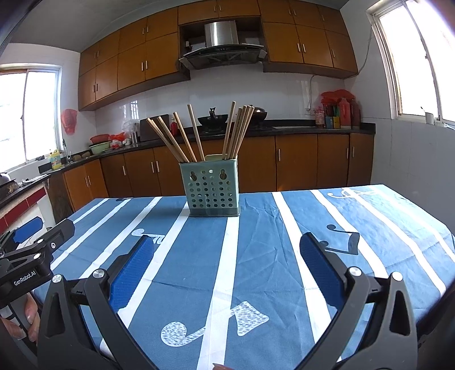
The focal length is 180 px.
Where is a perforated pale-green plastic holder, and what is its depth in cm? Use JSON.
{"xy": [210, 183], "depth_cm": 40.5}
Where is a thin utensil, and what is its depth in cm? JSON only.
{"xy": [152, 123], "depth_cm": 32.6}
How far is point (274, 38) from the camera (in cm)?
129.3
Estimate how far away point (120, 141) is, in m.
2.010
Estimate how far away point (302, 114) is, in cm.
187.8
